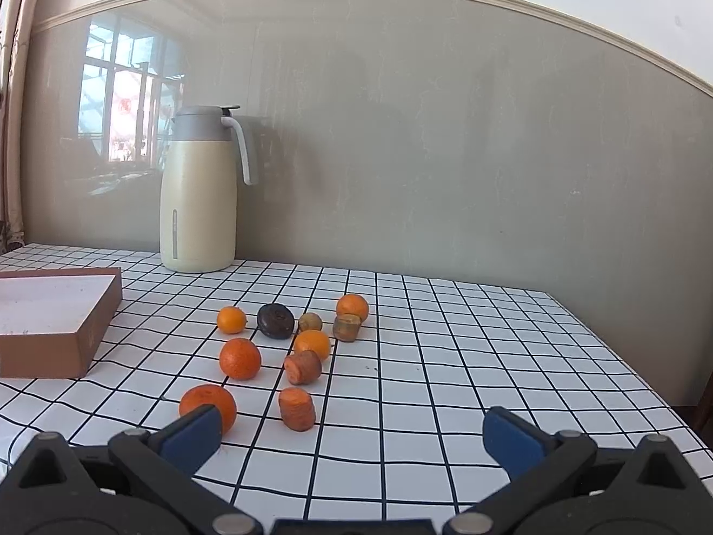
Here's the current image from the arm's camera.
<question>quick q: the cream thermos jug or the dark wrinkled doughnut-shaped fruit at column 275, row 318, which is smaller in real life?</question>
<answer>The dark wrinkled doughnut-shaped fruit</answer>
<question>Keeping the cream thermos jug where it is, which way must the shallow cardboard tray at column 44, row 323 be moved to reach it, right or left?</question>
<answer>Right</answer>
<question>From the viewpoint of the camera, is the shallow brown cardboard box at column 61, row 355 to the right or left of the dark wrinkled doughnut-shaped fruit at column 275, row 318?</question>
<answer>Left</answer>
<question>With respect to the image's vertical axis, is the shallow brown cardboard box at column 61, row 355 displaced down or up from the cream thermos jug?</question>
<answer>Down</answer>
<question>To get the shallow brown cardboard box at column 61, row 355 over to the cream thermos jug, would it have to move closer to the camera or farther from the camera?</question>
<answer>Farther</answer>
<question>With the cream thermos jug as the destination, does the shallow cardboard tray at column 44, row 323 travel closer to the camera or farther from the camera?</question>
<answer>Farther</answer>
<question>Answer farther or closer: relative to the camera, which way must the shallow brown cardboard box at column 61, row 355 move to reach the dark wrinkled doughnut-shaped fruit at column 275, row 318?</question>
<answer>Farther</answer>
